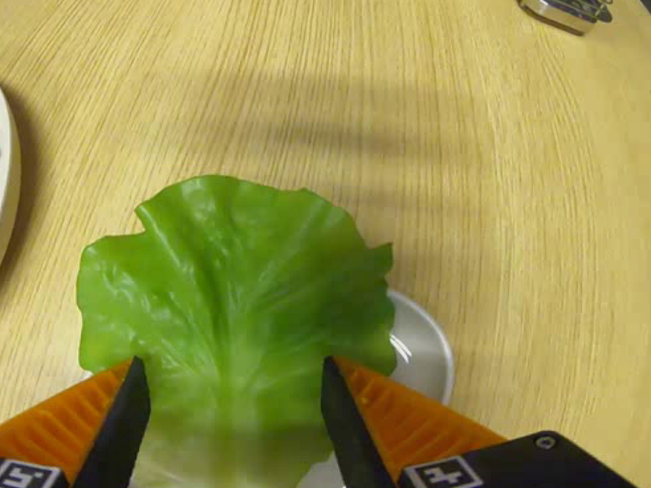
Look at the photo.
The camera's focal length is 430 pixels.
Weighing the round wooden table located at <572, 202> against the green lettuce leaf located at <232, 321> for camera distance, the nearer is the green lettuce leaf.
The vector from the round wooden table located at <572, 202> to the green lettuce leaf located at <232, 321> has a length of eight inches.
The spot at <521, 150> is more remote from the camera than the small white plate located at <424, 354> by two inches.
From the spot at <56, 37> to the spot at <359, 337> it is eleven inches.
